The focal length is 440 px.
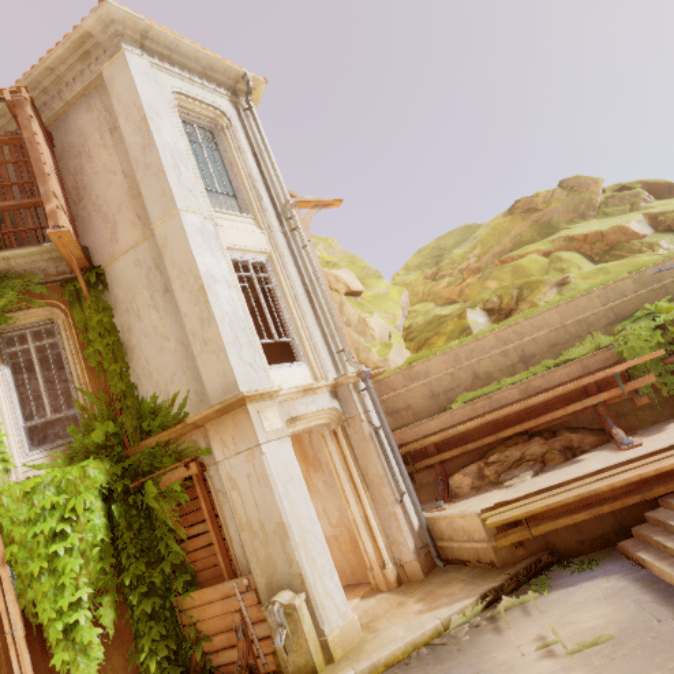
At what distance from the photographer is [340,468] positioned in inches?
370

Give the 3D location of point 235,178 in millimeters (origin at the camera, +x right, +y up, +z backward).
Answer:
(-2431, 3818, -11085)

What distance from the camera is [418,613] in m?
7.03

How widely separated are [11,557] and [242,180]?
8948mm

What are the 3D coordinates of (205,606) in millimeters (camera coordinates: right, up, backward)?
(-2329, -4809, -7631)

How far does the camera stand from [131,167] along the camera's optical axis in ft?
31.6

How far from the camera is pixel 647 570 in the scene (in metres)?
5.80

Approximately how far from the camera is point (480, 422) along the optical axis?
380 inches

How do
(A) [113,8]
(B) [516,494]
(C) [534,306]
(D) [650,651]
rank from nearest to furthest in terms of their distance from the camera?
1. (D) [650,651]
2. (B) [516,494]
3. (A) [113,8]
4. (C) [534,306]

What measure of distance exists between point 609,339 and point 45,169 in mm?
12482

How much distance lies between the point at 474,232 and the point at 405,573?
78.2 feet

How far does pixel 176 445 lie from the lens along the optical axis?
324 inches

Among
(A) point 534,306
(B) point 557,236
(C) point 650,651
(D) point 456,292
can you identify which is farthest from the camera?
(D) point 456,292

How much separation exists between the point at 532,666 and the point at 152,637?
6.40m

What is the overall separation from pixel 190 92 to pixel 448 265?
1671 centimetres

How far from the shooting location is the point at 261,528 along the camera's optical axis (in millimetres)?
7284

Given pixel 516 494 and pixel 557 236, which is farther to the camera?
pixel 557 236

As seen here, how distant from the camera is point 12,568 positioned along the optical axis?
7606 mm

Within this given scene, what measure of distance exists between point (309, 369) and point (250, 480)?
304cm

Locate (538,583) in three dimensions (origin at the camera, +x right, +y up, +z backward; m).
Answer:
(3.35, -4.10, -6.79)

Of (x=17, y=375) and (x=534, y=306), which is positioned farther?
(x=534, y=306)

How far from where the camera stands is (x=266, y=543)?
7215 millimetres

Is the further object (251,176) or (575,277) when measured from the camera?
(575,277)
